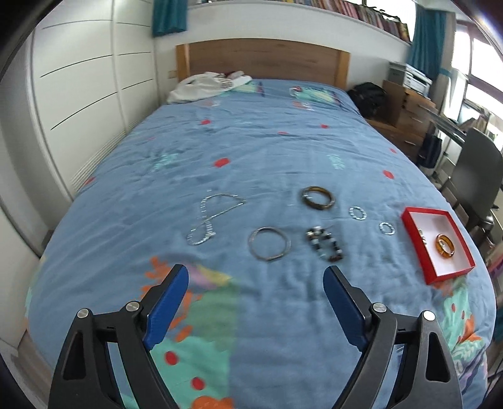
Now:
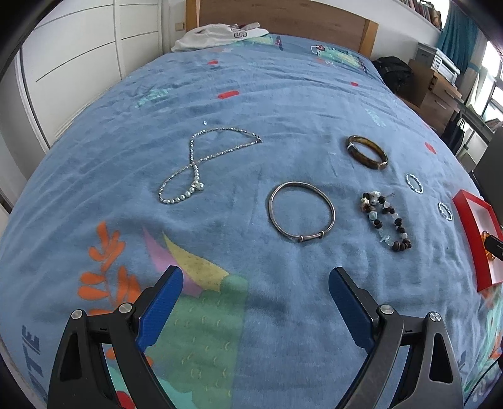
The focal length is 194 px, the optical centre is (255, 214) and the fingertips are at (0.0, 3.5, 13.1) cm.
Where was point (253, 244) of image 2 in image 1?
[242, 263]
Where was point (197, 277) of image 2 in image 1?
[214, 280]
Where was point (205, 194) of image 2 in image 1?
[214, 239]
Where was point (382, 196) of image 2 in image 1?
[322, 228]
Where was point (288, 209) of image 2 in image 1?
[261, 244]
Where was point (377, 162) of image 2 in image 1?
[324, 204]
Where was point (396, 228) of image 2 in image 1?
[333, 247]
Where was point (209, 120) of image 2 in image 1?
[210, 187]
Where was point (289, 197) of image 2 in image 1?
[261, 237]
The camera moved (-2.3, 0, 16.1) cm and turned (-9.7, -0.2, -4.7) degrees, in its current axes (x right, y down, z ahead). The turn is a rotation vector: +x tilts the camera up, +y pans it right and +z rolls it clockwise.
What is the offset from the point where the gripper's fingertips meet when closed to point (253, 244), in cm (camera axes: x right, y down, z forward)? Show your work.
In image 1: (242, 263)
Lens distortion: too large to triangulate
Estimated depth ≈ 16.5 cm
Right of the camera = (x - centre x) · depth / focal length = (253 - 255) · 16.5 / 194 = -0.2 cm
Down from the camera = (y - centre y) · depth / focal length = (244 - 214) · 16.5 / 194 = 2.6 cm
From the fingertips = (right, down, depth) - fingertips = (-0.2, 2.6, 16.5) - (0.0, 3.5, 13.1) = (-0.2, -0.9, 3.4) cm
Between the fingers? no
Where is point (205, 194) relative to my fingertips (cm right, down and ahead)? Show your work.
In image 1: (214, 239)
Lens distortion: small
Corrected for the turn = (214, 239) rotated by (9.7, 0.2, 4.7) degrees = (214, 203)
Shift in x = 214 - 205 = 9 px, too small to triangulate
Estimated depth ≈ 18.9 cm
Right of the camera = (x - centre x) · depth / focal length = (205 - 255) · 18.9 / 194 = -4.9 cm
Down from the camera = (y - centre y) · depth / focal length = (194 - 214) · 18.9 / 194 = -1.9 cm
From the fingertips = (right, down, depth) - fingertips = (-4.9, -1.9, 18.9) - (0.0, 3.5, 13.1) = (-4.9, -5.4, 5.8) cm
Between the fingers? no
